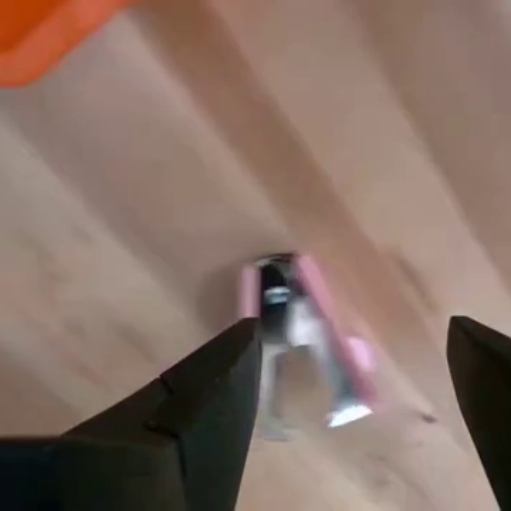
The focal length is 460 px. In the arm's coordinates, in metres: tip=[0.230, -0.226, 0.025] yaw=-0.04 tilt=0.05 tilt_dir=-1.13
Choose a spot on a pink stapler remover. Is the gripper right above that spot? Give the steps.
Pink stapler remover: at (308, 341)
Spot straight below the gripper: (349, 276)
Error right in the image ~ -0.012 m
Error up in the image ~ -0.016 m
Image right, in the arm's axes = (cos(yaw), sin(yaw)) = (cos(-0.04), sin(-0.04)) = (0.999, -0.040)
Image up, in the arm's axes = (-sin(yaw), cos(yaw)) = (0.040, 0.999)
Move = error right * image right + error up * image up = -0.012 * (0.999, -0.040) + (-0.016) * (0.040, 0.999) = (-0.013, -0.016) m
Target = tip + move = (0.230, -0.226) + (-0.013, -0.016) = (0.217, -0.242) m
Distance to move = sqrt((-0.013)**2 + (-0.016)**2) = 0.021 m
Lined up (within 0.02 m)? 0.021 >= 0.02, so no
